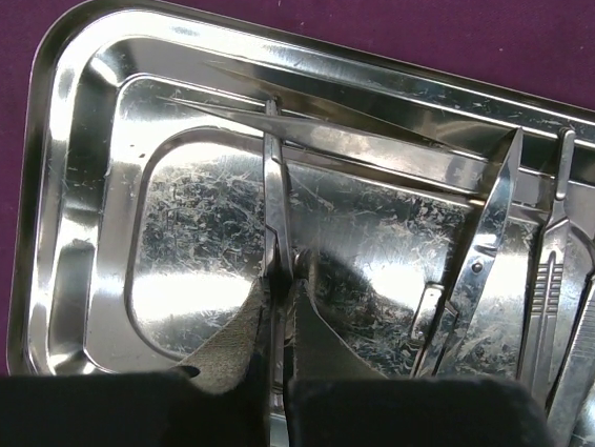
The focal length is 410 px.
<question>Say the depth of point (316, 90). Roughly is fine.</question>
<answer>roughly 13 centimeters</answer>
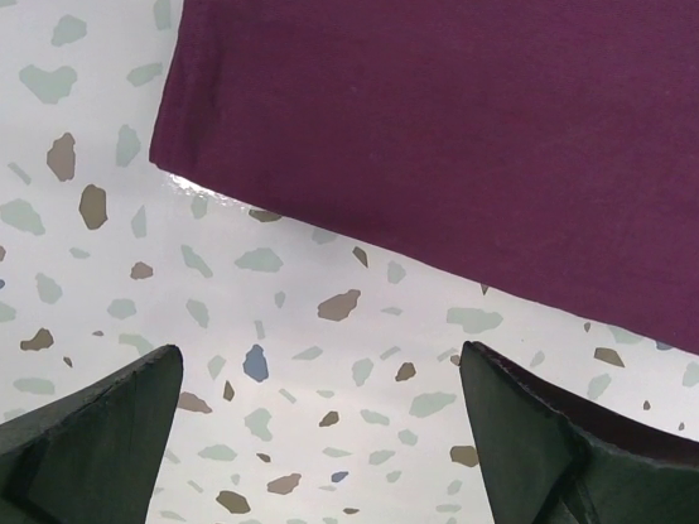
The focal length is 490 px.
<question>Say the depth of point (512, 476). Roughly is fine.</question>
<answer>roughly 10 centimeters</answer>
